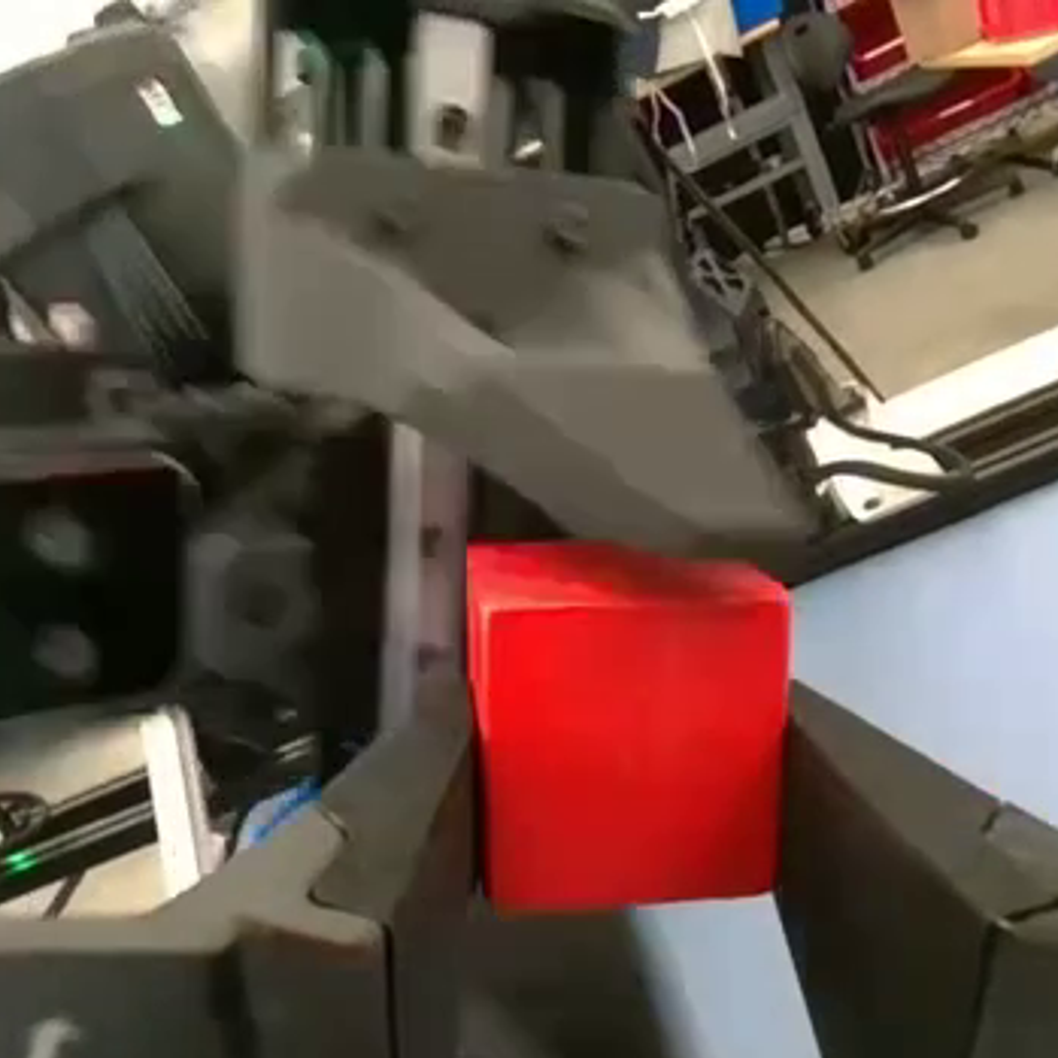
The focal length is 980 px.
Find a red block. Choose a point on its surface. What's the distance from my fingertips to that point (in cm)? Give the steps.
Where the fingertips would meet: at (613, 718), depth ≈ 10.9 cm
Red block: at (626, 641), depth ≈ 8.8 cm
Ahead = object depth - fingertip depth = 8.8 - 10.9 = -2.1 cm
Right of the fingertips ≈ -0.1 cm
Down from the fingertips ≈ -1.0 cm
Straight-line distance = √(ahead² + right² + down²) = √((-2.1)² + (-0.1)² + (-1.0)²) = 2.3 cm
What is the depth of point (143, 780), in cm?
67.5
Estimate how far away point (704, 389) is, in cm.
10.7
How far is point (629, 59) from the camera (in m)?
0.158
